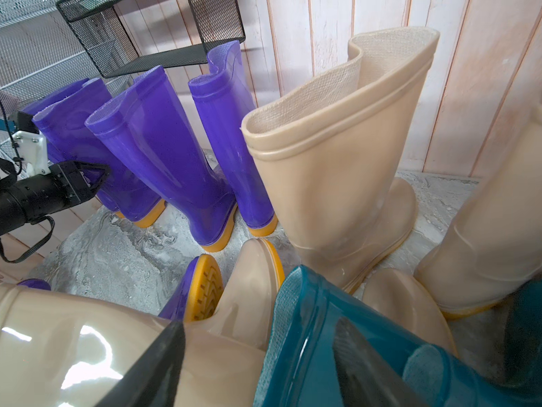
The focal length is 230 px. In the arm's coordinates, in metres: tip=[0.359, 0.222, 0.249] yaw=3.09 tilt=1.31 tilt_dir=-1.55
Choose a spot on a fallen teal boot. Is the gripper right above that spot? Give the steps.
Fallen teal boot: pixel (318, 318)
Where the gripper would land: (285, 368)
Offset right in the picture ≈ 0.022 m
Offset up in the picture ≈ 0.019 m
Picture right, in the arm's axes = (cos(yaw), sin(yaw)) = (cos(3.09), sin(3.09)) = (-0.999, 0.052)
Picture up, in the arm's axes = (-sin(yaw), cos(yaw)) = (-0.052, -0.999)
Move = offset right × picture right + offset up × picture up = 0.022 × (-0.999, 0.052) + 0.019 × (-0.052, -0.999) = (-0.023, -0.018) m
New position = tip + move = (0.359, 0.222) + (-0.023, -0.018) = (0.336, 0.204) m
Distance to move = √((-0.023)² + (-0.018)²) = 0.029 m
Lined up (within 0.02 m)? 0.029 ≥ 0.02, so no
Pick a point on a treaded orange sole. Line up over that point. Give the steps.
Treaded orange sole: pixel (203, 287)
Where the gripper would land: (285, 368)
Offset right in the picture ≈ -0.124 m
Offset up in the picture ≈ 0.119 m
Picture right, in the arm's axes = (cos(yaw), sin(yaw)) = (cos(3.09), sin(3.09)) = (-0.999, 0.052)
Picture up, in the arm's axes = (-sin(yaw), cos(yaw)) = (-0.052, -0.999)
Move = offset right × picture right + offset up × picture up = -0.124 × (-0.999, 0.052) + 0.119 × (-0.052, -0.999) = (0.118, -0.125) m
New position = tip + move = (0.359, 0.222) + (0.118, -0.125) = (0.477, 0.097) m
Distance to move = √(0.118² + (-0.125)²) = 0.172 m
Lined up already (within 0.02 m)? 0.172 ≥ 0.02, so no
